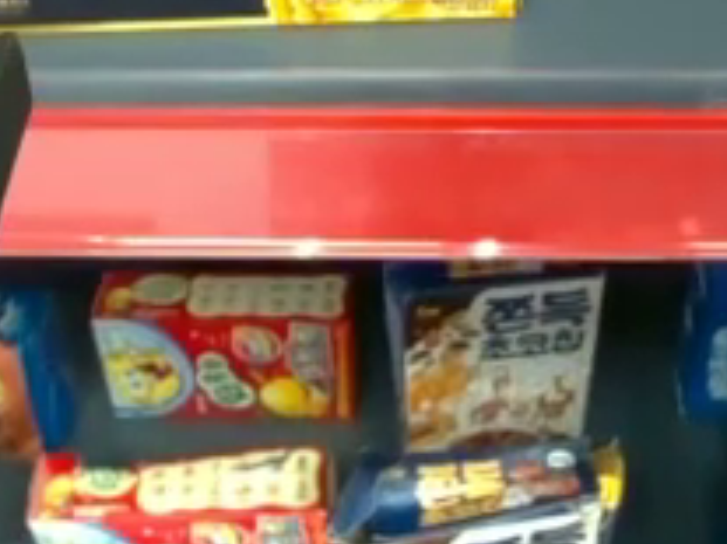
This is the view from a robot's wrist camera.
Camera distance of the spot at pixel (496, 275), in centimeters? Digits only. 58.3
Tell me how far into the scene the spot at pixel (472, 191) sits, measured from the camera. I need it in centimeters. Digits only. 30.4
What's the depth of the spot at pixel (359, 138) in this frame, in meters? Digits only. 0.300
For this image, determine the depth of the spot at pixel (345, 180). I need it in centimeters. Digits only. 30.5
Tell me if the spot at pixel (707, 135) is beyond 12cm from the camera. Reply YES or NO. YES
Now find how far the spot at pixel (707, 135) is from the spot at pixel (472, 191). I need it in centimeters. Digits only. 6.3
